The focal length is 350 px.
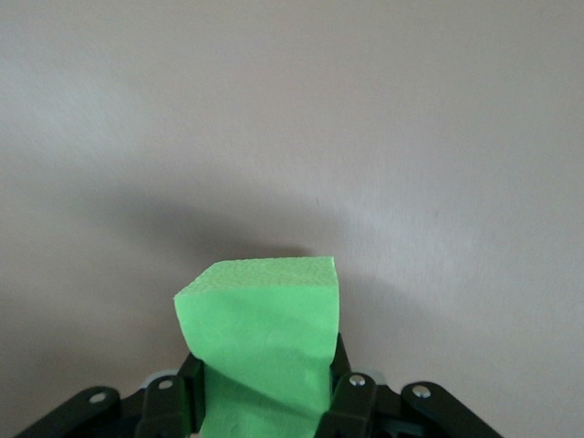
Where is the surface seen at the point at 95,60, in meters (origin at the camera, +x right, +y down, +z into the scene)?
(-0.132, -0.106, 0.233)

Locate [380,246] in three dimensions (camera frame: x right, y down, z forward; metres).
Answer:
(0.054, 0.016, 0.219)

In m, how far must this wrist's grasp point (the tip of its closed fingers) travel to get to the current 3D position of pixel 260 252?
0.072

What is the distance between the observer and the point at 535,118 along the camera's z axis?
215mm

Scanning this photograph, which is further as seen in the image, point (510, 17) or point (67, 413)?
point (510, 17)

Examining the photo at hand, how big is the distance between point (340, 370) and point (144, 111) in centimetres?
19.9

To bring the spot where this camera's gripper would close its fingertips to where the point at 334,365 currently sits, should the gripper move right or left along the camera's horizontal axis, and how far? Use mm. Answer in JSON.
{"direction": "right", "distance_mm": 25}

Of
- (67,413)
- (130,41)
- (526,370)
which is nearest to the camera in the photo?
(67,413)

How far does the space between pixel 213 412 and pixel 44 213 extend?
186 mm

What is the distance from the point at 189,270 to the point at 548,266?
0.727 feet

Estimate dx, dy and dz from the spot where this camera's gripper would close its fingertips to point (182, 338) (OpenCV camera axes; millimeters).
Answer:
(-61, 15, 60)

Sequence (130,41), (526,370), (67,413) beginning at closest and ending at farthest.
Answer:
1. (67,413)
2. (526,370)
3. (130,41)

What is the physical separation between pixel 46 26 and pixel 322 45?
0.611 ft

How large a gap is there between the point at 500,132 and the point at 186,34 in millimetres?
210

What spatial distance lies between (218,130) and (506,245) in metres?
0.193

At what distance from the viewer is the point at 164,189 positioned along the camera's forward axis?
22.8cm

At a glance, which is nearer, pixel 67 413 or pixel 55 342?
pixel 67 413

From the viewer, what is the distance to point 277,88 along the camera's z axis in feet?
0.739

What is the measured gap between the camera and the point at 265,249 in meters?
0.223

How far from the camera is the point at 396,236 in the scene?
21.8cm

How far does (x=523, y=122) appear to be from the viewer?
0.215 metres

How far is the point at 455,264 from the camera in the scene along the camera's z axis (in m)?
0.216

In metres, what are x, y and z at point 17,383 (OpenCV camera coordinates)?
(-0.180, 0.107, 0.229)

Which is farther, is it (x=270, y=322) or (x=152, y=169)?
(x=152, y=169)

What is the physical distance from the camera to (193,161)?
8.94 inches

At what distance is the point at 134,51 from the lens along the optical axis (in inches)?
9.11

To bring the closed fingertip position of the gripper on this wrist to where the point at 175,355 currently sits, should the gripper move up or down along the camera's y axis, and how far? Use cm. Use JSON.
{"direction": "down", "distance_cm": 2.6}
